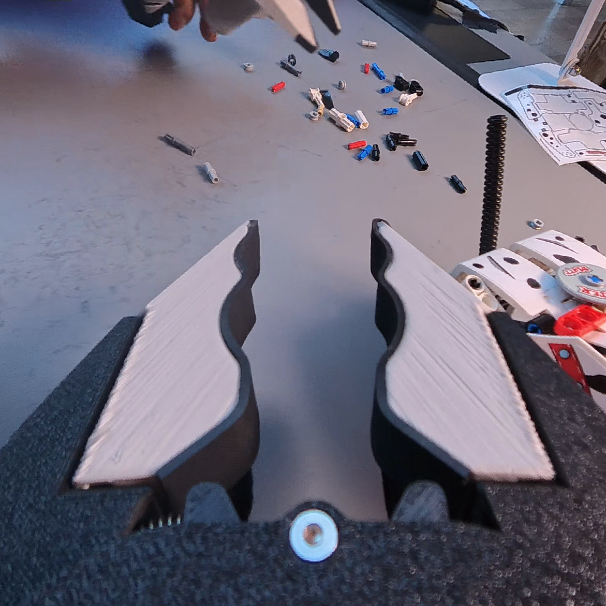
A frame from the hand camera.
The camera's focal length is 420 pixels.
Measured from the camera, the farther of the surface at <573, 183> and the surface at <216, 334> is the surface at <573, 183>.
Measured from the camera, the farther of the surface at <535, 153> and the surface at <551, 372> is the surface at <535, 153>.
Measured from the camera, the farther of the surface at <386, 151> and the surface at <50, 463> is the surface at <386, 151>.
From the surface at <386, 151> to the surface at <551, 372> it is 10.5 inches.
The depth of the surface at <216, 219> is 9.5 inches.
